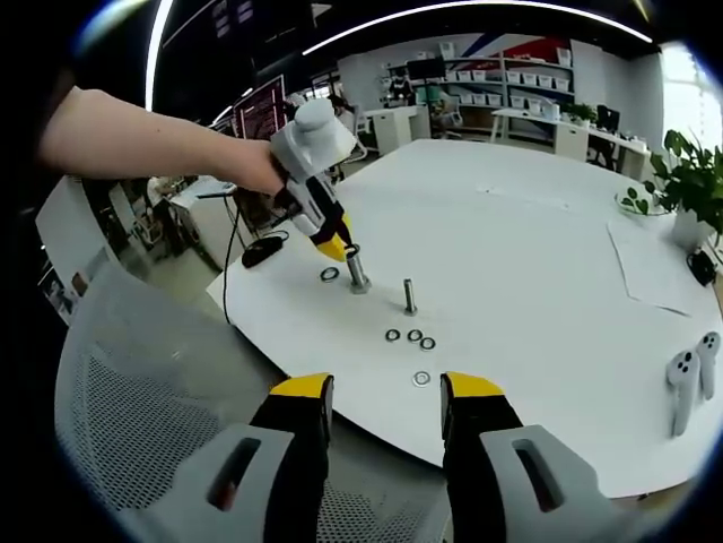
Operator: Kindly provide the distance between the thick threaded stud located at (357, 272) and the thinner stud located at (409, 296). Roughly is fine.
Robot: 9 cm.
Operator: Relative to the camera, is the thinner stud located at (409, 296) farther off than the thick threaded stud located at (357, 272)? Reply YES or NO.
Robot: NO.
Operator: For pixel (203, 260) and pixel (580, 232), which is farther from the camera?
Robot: Pixel (203, 260).
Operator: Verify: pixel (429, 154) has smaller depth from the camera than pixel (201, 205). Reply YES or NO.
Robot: YES.
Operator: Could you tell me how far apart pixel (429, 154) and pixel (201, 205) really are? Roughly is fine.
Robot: 180 cm.
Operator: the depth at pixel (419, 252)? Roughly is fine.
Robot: 42 cm.
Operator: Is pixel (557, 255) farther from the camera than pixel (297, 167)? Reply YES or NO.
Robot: YES.
